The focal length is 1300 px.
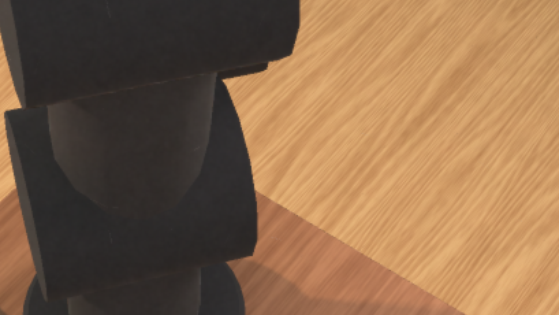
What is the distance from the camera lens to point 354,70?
1.91m

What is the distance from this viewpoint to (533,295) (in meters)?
1.68

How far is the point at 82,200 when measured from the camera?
26.39 inches

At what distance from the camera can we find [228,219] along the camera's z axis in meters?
0.70

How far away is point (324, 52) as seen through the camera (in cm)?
192.8

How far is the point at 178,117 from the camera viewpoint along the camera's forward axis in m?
0.61

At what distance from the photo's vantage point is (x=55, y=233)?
669mm
